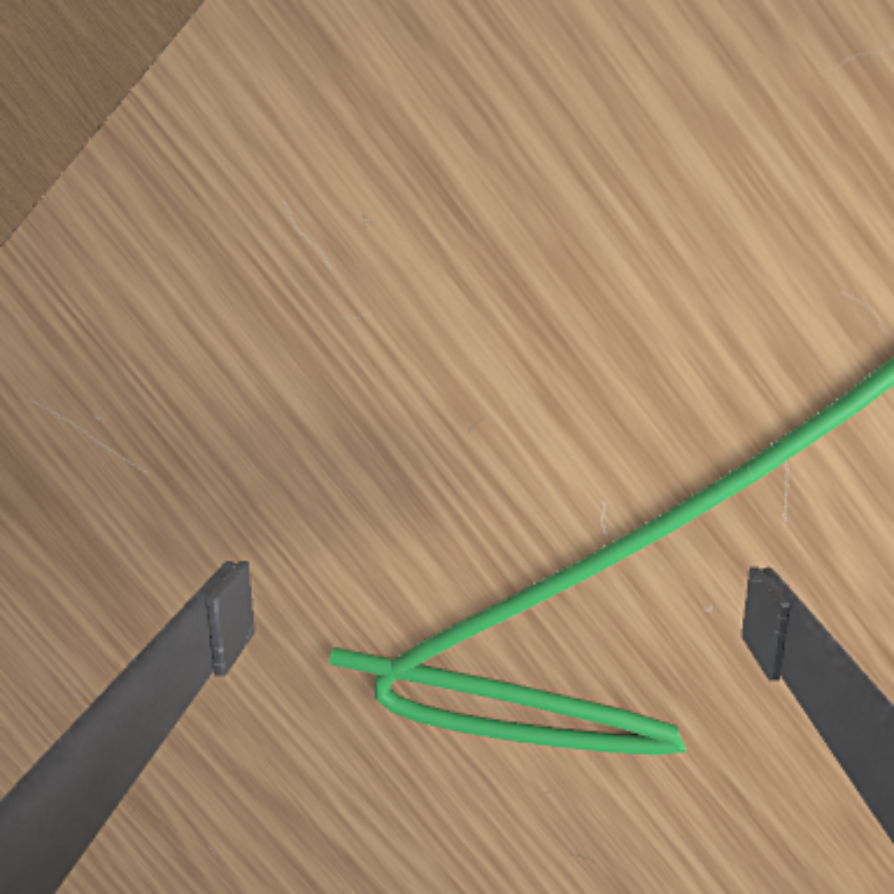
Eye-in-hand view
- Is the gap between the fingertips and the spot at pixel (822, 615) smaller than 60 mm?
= Nope.
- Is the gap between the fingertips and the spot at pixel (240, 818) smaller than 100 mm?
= Nope.
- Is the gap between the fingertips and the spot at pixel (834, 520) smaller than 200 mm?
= Yep.
